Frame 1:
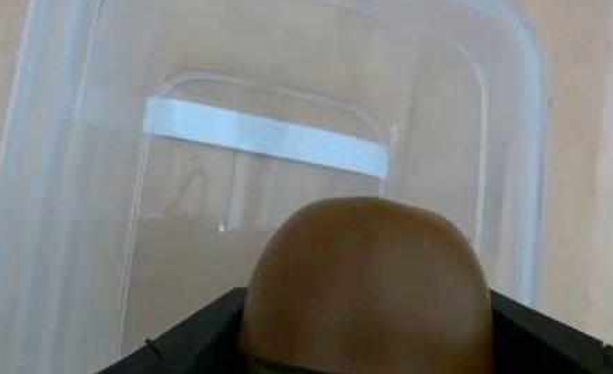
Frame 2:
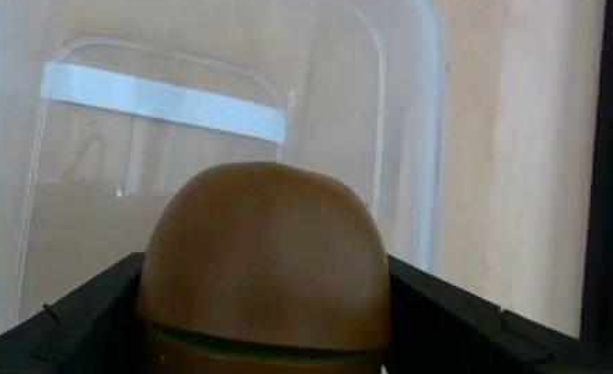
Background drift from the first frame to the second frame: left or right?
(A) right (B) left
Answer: B
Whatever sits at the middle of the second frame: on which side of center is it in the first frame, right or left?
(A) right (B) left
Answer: A
